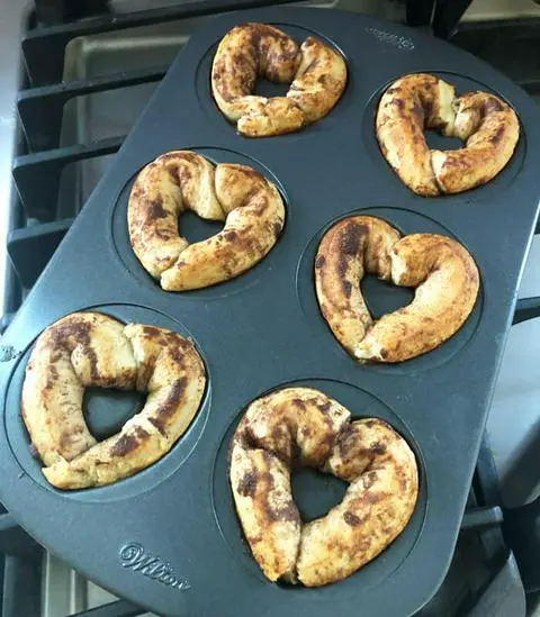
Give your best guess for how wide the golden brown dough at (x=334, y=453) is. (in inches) Close to 3.3 inches.
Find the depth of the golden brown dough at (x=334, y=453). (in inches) 22.0 inches.
